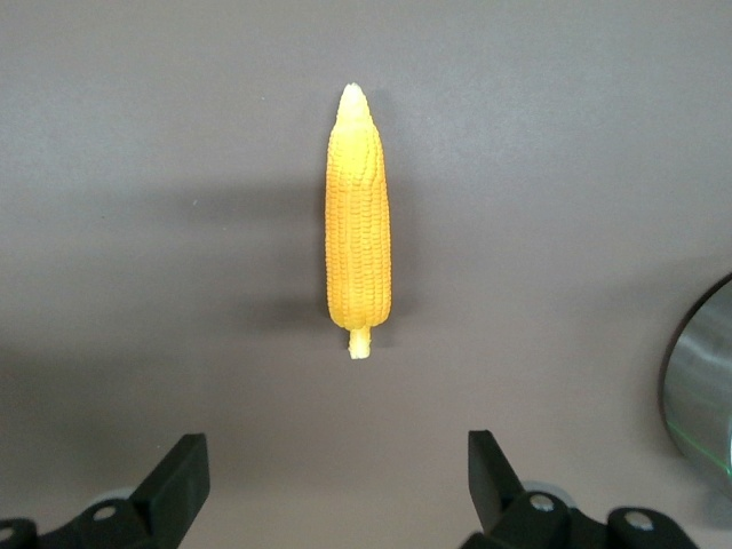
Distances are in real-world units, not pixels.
1. How long would a straight line from pixel 461,132 to pixel 533,452 be?
0.300 m.
2. What's the depth to pixel 475,307?
0.381 m.
3. Find out if pixel 533,452 is farther than 0.3 m from the camera
True or false?
True.
